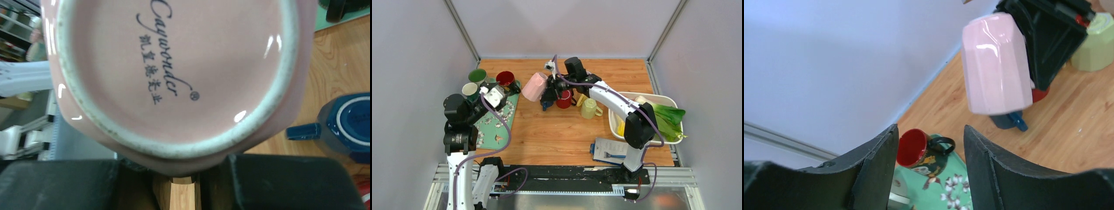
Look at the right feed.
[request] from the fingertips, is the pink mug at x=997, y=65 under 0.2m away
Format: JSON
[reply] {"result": true}
